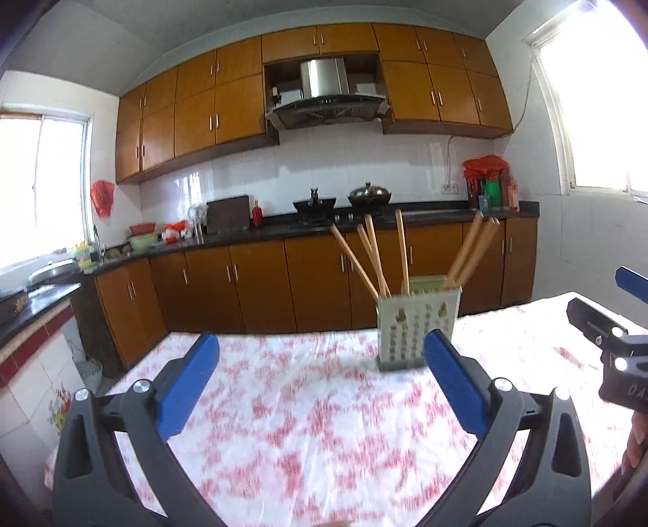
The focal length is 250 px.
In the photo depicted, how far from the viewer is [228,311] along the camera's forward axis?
1632 mm

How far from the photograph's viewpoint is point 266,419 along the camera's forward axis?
29.2cm

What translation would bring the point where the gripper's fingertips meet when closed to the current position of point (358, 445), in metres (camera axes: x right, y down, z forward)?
(0.043, 0.182, 0.109)

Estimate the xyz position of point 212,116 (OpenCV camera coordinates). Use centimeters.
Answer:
(-83.3, -111.7, 149.8)

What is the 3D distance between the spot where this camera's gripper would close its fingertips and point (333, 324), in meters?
1.52

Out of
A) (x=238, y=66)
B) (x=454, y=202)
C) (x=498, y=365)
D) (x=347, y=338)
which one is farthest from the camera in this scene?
(x=454, y=202)

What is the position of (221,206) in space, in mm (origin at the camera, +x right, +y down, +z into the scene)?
(-859, -494, 1960)

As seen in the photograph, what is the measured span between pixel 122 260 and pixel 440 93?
2.57 meters

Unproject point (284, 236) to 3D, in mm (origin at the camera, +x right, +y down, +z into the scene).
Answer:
(-232, -167, 1485)

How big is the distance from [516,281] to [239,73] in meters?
2.62

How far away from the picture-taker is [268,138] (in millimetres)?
1653

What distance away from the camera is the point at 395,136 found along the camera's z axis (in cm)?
180.6

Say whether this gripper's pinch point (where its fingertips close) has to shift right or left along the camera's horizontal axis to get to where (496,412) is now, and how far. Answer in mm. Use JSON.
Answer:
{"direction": "right", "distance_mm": 54}

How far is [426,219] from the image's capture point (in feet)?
4.74

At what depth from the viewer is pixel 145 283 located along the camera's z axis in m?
1.52

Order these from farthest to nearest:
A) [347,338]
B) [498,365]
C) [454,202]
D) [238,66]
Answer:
1. [454,202]
2. [238,66]
3. [347,338]
4. [498,365]

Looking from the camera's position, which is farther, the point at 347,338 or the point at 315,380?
the point at 347,338

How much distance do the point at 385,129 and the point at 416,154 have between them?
333mm

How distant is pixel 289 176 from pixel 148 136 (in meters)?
1.35

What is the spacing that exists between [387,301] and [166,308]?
75.04 inches

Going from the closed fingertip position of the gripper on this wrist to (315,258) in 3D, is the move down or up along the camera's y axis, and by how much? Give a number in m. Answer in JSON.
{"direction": "up", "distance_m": 0.075}

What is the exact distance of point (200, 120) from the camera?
4.953ft

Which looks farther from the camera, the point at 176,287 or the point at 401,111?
the point at 176,287

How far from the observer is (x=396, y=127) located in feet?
5.31

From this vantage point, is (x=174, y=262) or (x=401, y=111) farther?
(x=174, y=262)

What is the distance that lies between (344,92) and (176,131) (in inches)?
52.83

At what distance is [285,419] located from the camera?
0.29 m
